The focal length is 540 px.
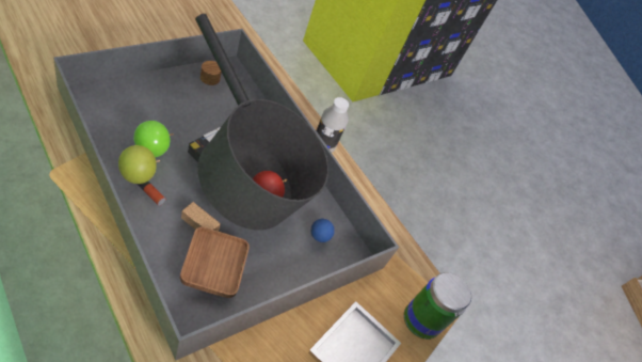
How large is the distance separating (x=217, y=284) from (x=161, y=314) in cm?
10.5

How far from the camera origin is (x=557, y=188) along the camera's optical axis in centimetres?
251.9

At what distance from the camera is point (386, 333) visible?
0.889 m

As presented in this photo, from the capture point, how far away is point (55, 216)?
1730 millimetres

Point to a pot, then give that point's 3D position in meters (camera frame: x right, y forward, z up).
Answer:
[257, 151], at (-0.122, 1.021, 0.057)

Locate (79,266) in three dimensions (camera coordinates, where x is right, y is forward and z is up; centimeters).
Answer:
(-76.3, 164.9, -26.9)

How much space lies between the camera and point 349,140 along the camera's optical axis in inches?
92.09

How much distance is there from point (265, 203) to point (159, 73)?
45.9cm

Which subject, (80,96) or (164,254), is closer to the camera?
(164,254)

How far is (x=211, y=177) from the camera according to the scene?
2.878 ft

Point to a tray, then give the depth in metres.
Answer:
(354, 349), 0.867 metres

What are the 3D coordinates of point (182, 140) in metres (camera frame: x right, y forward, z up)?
(-0.270, 1.032, 0.079)

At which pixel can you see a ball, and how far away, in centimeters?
(322, 230), 94.6 centimeters

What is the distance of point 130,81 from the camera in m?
1.089

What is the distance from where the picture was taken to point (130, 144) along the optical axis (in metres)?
0.990

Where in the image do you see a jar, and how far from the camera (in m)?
(437,305), 0.844 m

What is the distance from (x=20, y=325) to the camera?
149.2cm

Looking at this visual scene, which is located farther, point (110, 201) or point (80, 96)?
point (80, 96)

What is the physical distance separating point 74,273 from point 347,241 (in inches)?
41.38

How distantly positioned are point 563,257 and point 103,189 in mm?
1943

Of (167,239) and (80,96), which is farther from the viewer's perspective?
(80,96)
